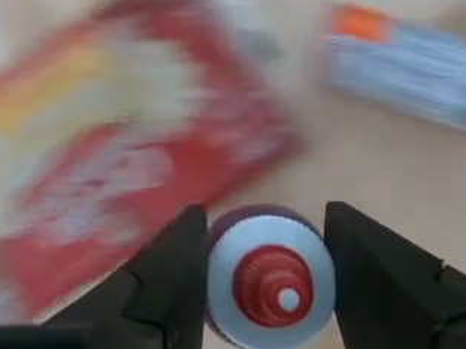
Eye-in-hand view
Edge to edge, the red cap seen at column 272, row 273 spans 1.5 cm.
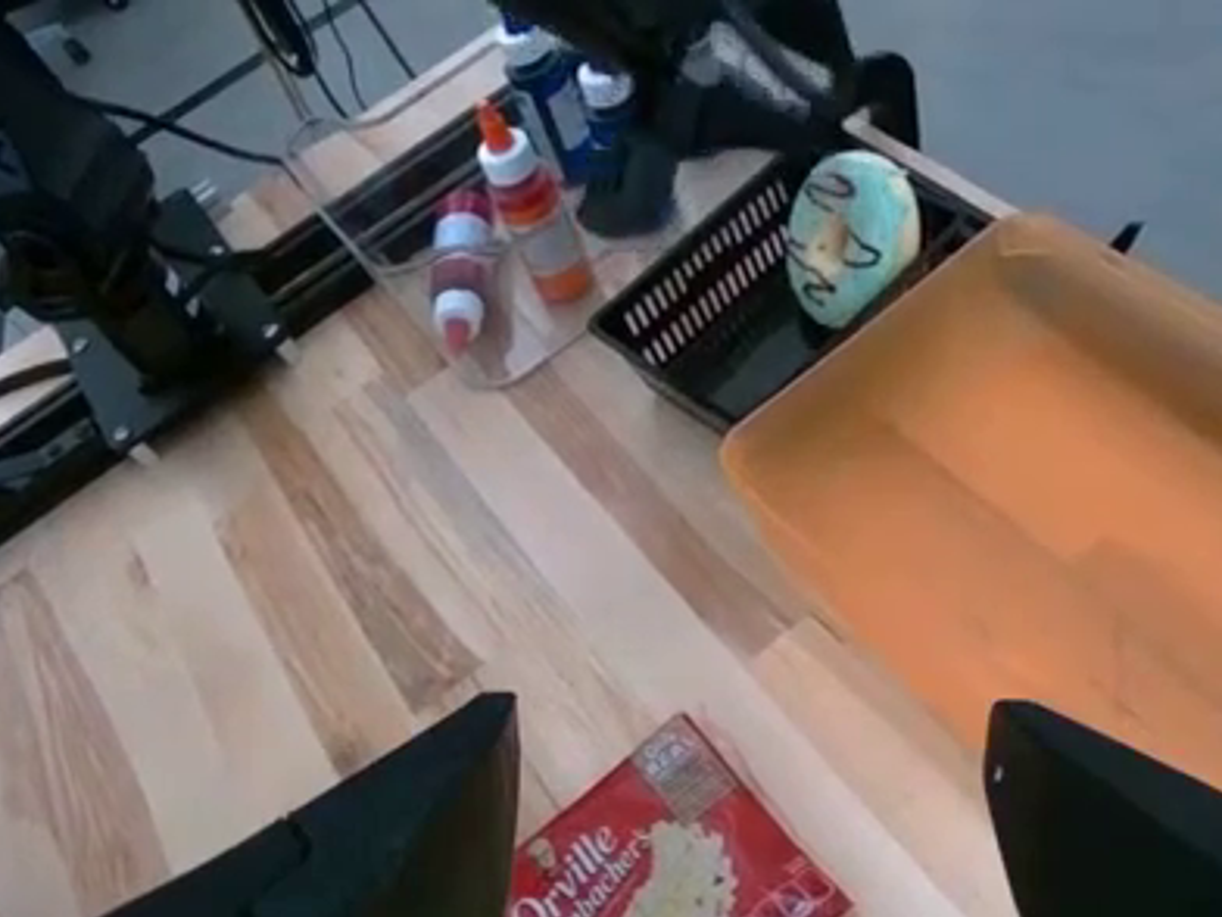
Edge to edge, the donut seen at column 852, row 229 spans 7.5 cm.
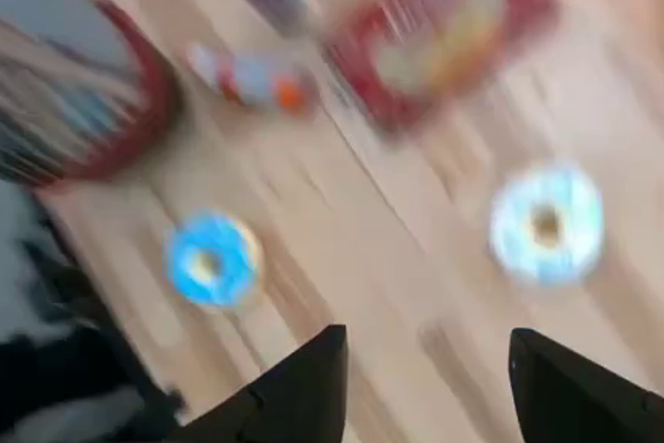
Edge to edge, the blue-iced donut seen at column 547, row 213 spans 7.8 cm.
